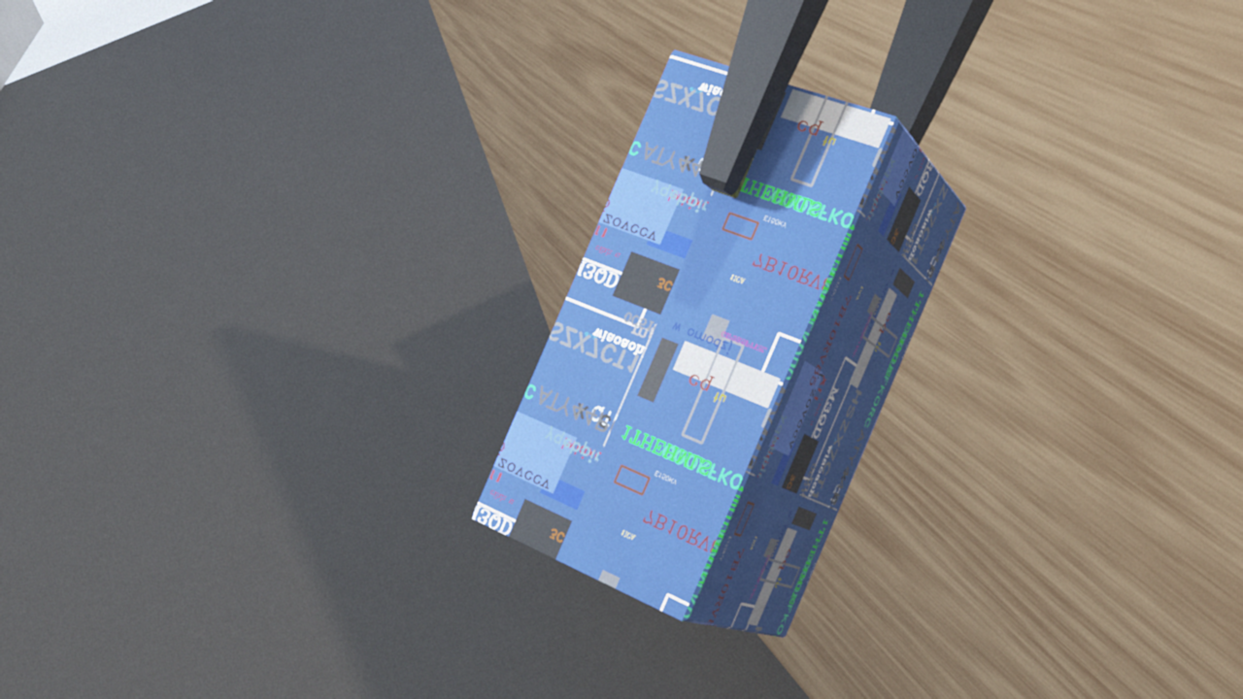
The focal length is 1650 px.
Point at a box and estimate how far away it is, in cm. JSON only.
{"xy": [724, 355], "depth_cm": 37.7}
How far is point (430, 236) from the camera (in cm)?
304.0
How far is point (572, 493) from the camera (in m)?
0.386
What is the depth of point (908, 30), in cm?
45.3
